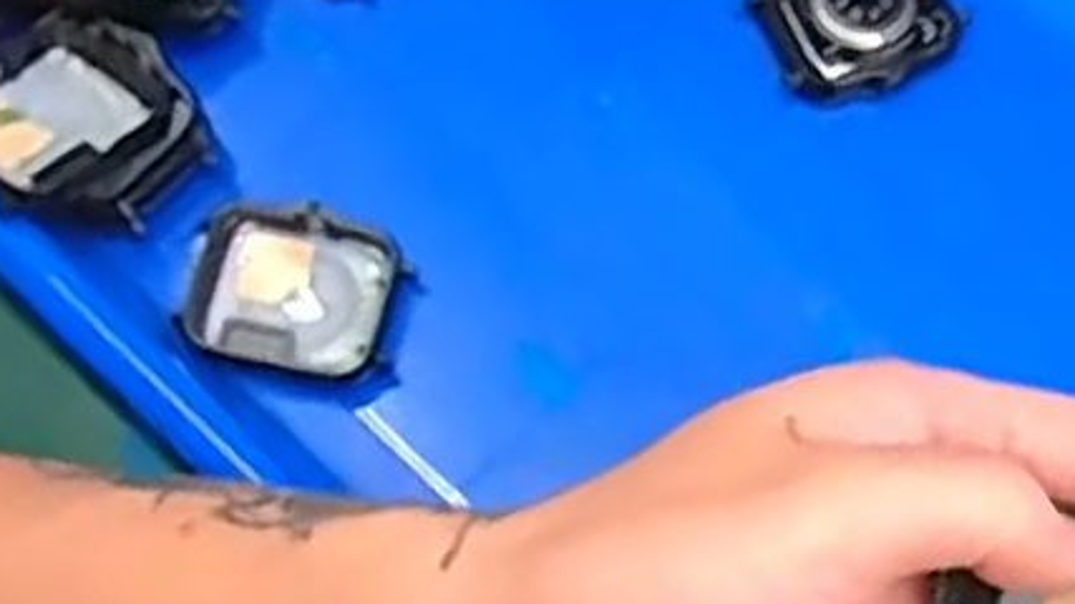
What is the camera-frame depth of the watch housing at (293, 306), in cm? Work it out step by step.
Edge pixels: (192, 258), (389, 324)
True span across the line of sight ≈ 4.7 cm
Span in pixels = √((389 - 192)² + (324 - 258)²) = 208 px
Focal length ≈ 1610 px
Distance = focal length · true span / span in pixels = 1610 · 4.7 / 208 = 36.4 cm
